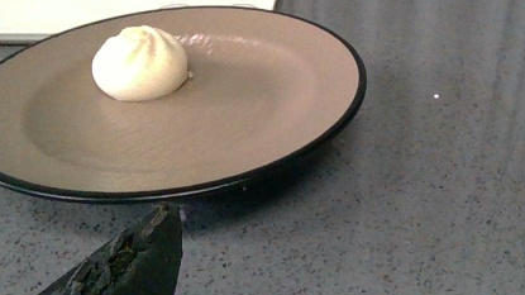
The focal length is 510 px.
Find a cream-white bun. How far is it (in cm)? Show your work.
Location: (138, 65)
Endpoints: (92, 67), (186, 59)
Apparent size = √((186 - 92)² + (67 - 59)²) = 94 px
Actual size ≈ 5.7 cm
Distance = focal length · actual size / apparent size = 510 · 5.7 / 94 = 30.9 cm
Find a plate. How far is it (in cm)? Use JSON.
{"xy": [276, 84], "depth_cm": 33.4}
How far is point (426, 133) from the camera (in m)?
0.334
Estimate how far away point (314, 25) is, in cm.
36.2
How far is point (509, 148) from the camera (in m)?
0.319
